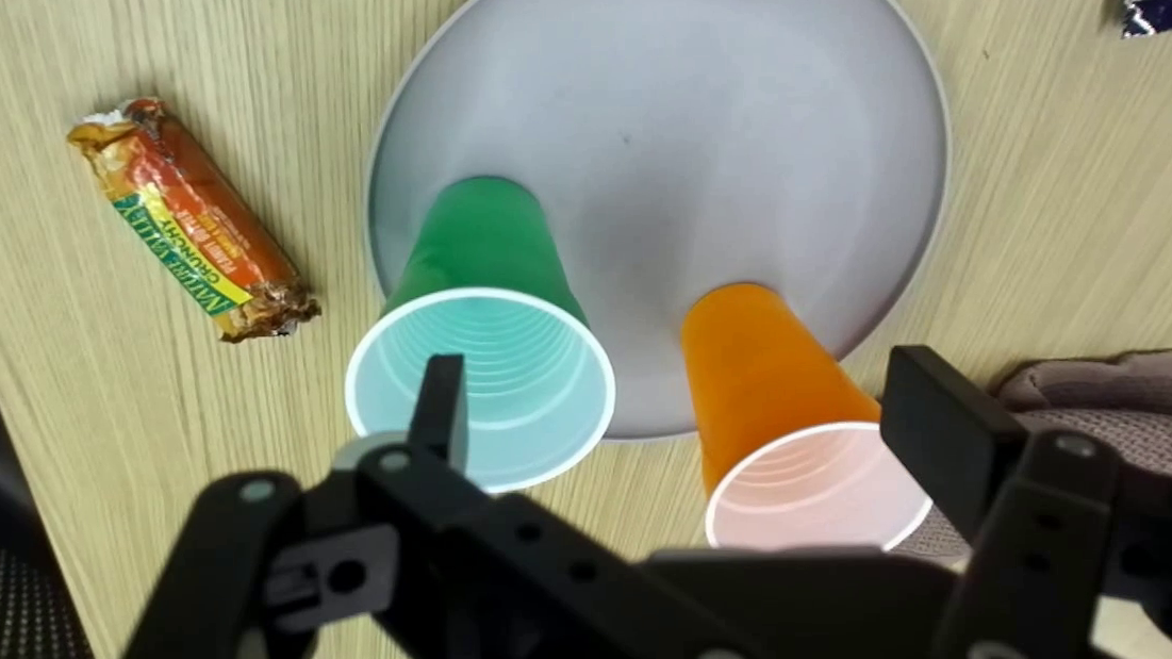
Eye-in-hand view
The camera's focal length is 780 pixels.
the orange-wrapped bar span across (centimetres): 4
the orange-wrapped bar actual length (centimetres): 12
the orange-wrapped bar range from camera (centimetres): 33
